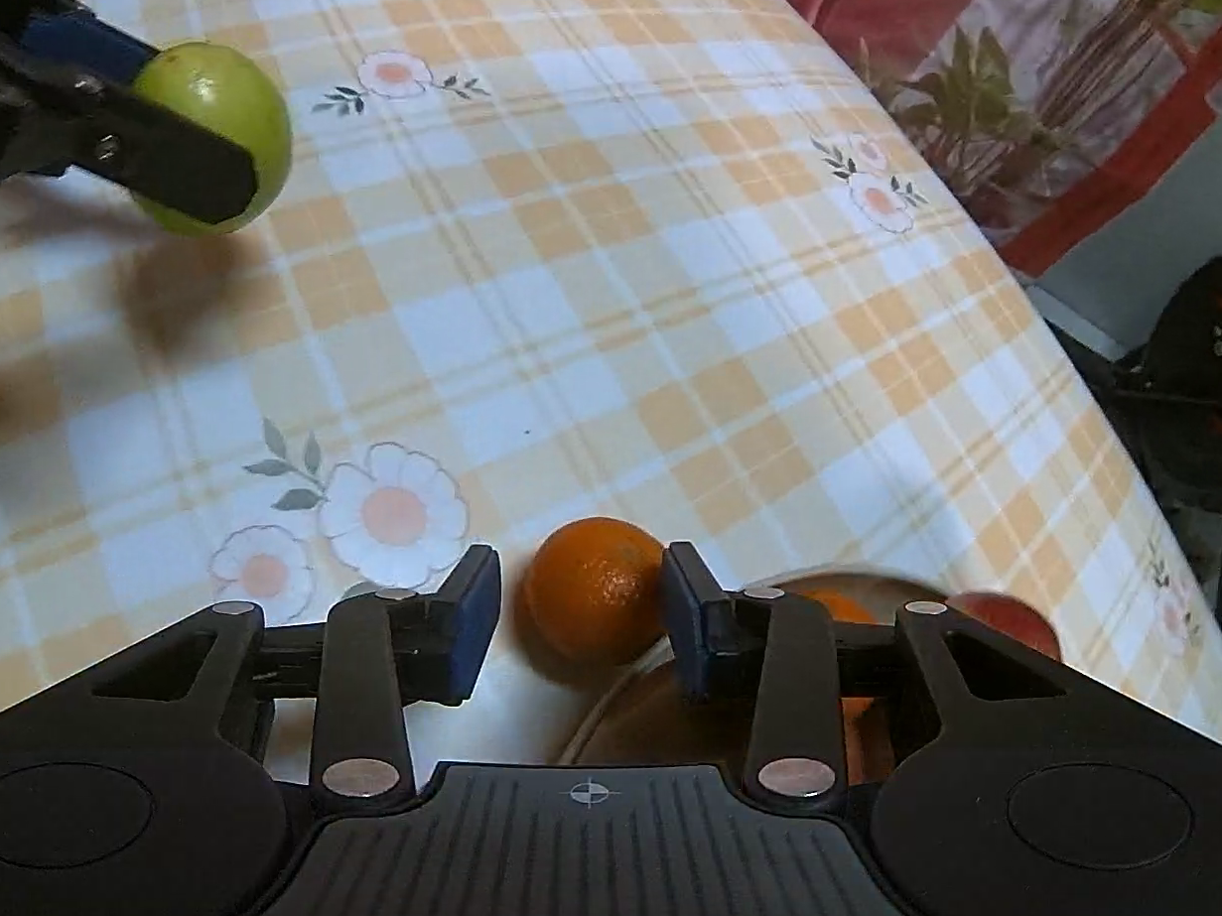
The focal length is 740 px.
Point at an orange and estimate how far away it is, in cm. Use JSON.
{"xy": [590, 587], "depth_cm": 14.6}
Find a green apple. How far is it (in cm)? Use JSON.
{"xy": [214, 84], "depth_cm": 14.3}
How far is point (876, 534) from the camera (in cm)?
23.6
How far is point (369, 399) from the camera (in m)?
0.201
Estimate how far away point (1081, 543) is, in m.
0.272
